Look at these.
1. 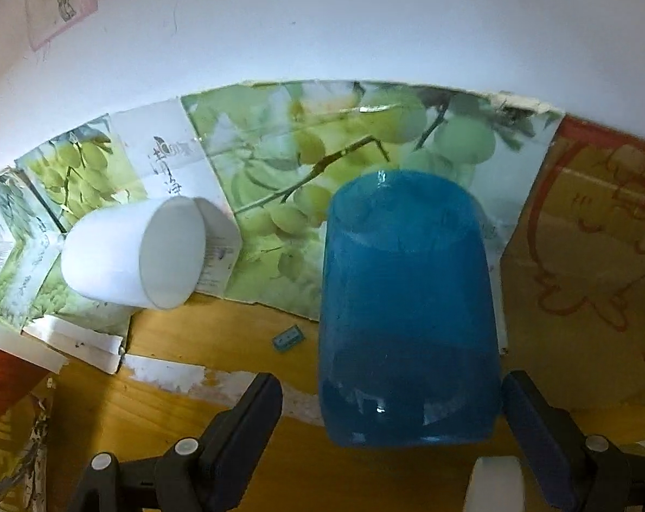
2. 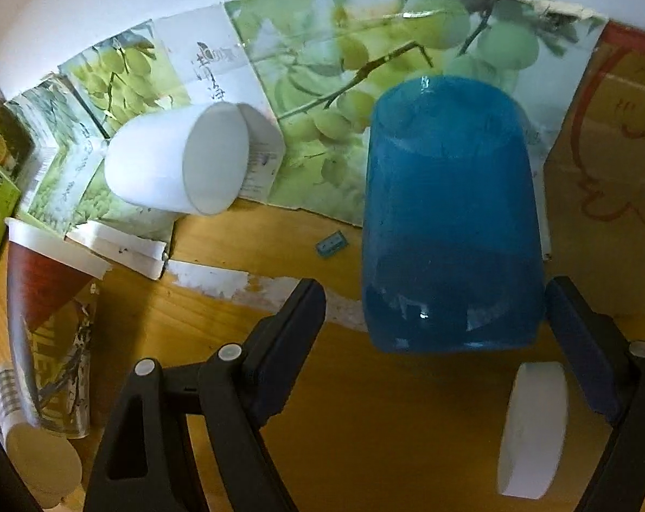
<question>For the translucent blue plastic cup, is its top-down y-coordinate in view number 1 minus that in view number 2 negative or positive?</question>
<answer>positive</answer>
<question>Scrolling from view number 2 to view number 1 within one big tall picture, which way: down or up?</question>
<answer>up</answer>
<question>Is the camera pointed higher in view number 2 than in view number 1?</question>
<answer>no</answer>
